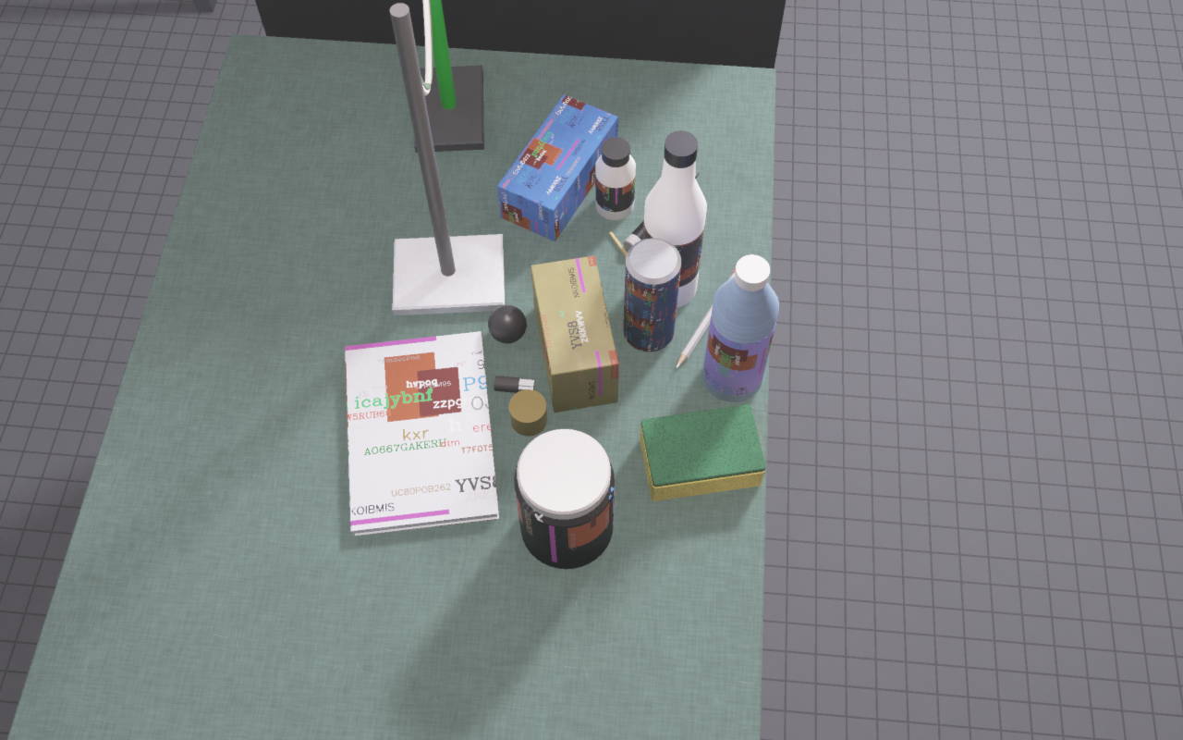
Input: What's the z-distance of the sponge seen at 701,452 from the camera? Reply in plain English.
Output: 1.177 meters, roughly.
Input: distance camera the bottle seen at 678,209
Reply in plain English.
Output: That's 1.169 meters.
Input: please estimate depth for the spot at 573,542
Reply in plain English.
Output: It's 1.100 meters away.
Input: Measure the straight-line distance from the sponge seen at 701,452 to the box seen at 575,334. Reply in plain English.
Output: Around 0.167 meters.
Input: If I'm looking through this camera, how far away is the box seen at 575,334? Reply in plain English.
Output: 1.198 meters, roughly.
